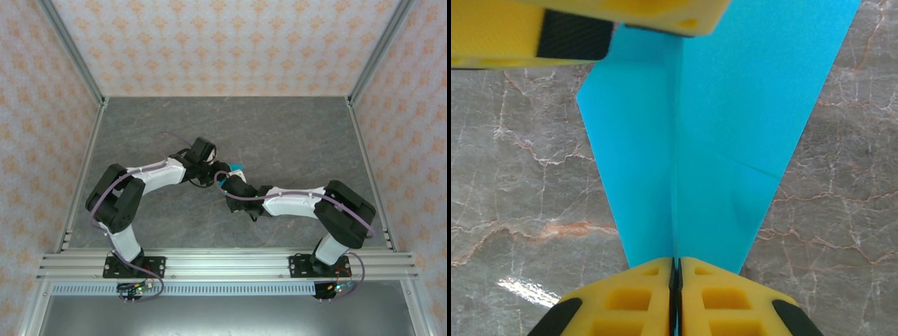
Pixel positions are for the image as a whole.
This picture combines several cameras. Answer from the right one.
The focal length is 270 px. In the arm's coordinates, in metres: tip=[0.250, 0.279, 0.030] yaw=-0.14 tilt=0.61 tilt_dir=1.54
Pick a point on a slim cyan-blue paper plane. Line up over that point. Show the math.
Slim cyan-blue paper plane: at (730, 126)
Going straight down, the gripper lands at: (681, 259)
Gap right in the picture ≈ 0.021 m
Gap up in the picture ≈ 0.054 m
Picture right, in the arm's axes = (cos(yaw), sin(yaw)) = (cos(-0.14), sin(-0.14)) = (0.990, -0.140)
Picture up, in the arm's axes = (-sin(yaw), cos(yaw)) = (0.140, 0.990)
Move = gap right * picture right + gap up * picture up = 0.021 * (0.990, -0.140) + 0.054 * (0.140, 0.990) = (0.028, 0.051) m
New position = tip + move = (0.250, 0.279) + (0.028, 0.051) = (0.278, 0.330) m
Length of the move = sqrt(0.028^2 + 0.051^2) = 0.058 m
Already lined up (within 0.02 m)? 0.058 >= 0.02, so no
